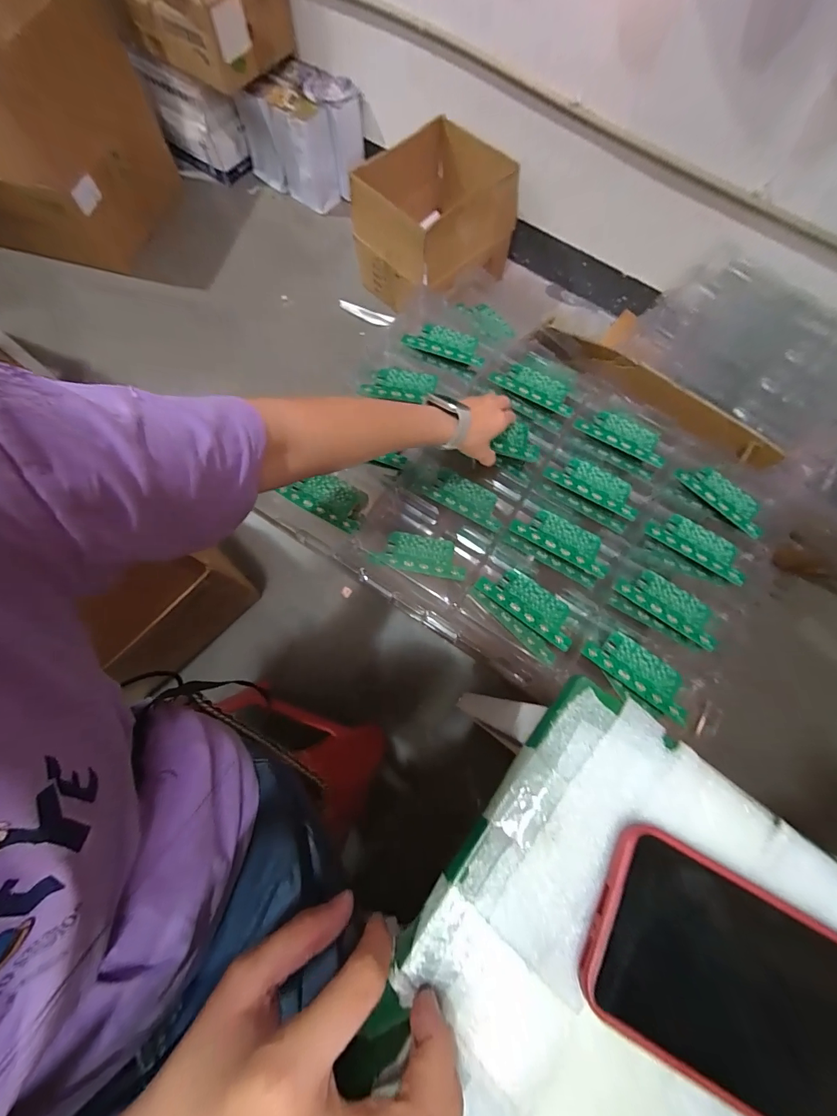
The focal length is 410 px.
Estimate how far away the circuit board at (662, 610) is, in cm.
53.7
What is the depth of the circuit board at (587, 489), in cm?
58.9
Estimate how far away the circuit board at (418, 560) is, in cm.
57.6
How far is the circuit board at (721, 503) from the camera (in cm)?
59.0
